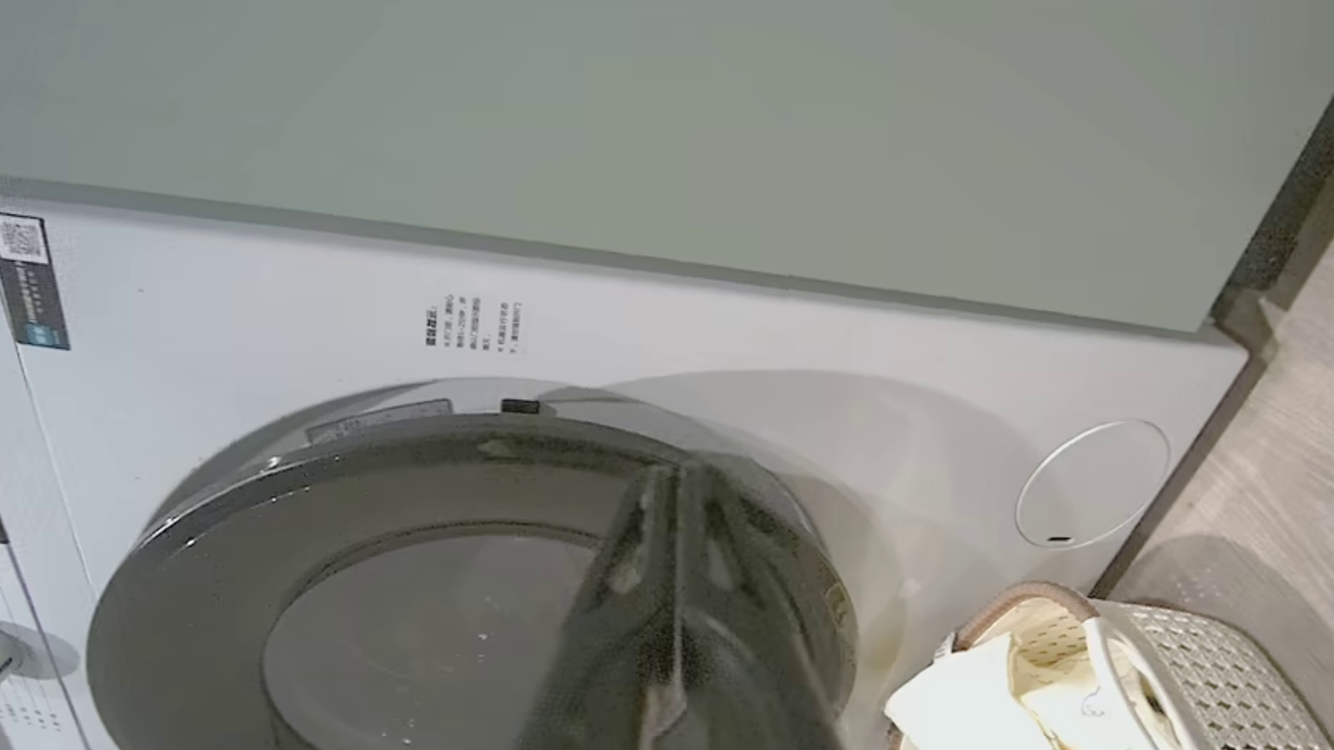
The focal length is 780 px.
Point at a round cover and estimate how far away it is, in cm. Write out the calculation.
Pixel: (1092, 484)
Edges: (1014, 516), (1169, 454)
Span in the image = √((1169 - 1014)² + (516 - 454)²) = 167 px
True span ≈ 11.5 cm
Depth = focal length × true span / span in the image = 780 × 11.5 / 167 = 53.7 cm
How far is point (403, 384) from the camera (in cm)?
40.6
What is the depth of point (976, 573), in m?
0.562
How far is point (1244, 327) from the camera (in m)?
0.511
